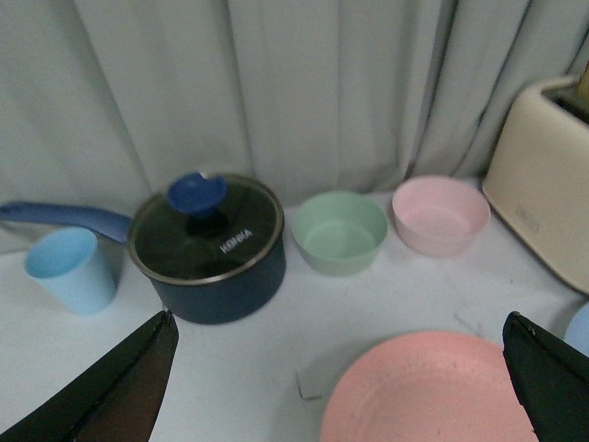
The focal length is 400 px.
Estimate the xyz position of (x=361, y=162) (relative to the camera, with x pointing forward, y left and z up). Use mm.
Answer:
(526, -88, 77)

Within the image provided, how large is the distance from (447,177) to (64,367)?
531 millimetres

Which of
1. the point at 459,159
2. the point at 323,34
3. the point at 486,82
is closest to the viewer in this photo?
the point at 323,34

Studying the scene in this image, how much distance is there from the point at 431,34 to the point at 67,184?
0.428 meters

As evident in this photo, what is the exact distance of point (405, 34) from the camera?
409 millimetres

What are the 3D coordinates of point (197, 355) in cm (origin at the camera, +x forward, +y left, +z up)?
(41.7, 10.2, -14.2)

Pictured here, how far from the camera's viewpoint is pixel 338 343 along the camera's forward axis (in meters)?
0.417

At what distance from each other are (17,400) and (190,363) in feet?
0.576

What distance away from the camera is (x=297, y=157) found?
490mm

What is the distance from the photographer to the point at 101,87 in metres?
0.395

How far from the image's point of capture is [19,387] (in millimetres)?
405

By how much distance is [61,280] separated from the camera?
0.406 meters

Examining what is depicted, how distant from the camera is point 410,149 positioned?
50.8cm

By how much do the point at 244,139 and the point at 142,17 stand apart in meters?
0.159

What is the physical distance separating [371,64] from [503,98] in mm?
174

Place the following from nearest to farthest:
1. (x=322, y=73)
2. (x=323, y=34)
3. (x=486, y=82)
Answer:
(x=323, y=34), (x=322, y=73), (x=486, y=82)

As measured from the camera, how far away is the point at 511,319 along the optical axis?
0.319 feet

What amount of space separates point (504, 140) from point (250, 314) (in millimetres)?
373

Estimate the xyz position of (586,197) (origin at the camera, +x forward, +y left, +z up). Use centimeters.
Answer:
(39.4, -29.1, 2.3)

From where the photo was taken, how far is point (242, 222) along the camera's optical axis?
0.422m

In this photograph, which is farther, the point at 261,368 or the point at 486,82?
the point at 486,82

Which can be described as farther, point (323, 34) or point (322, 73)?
point (322, 73)

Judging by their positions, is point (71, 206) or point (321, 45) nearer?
point (321, 45)
